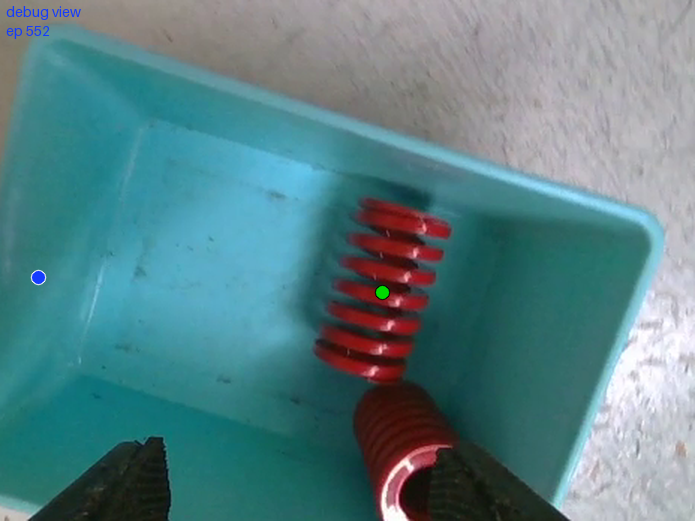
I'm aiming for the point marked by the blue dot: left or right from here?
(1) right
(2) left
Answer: 2
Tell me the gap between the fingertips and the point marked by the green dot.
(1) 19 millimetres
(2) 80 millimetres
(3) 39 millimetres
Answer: 2
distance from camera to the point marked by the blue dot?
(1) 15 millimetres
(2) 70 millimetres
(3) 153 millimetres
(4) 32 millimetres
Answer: 3
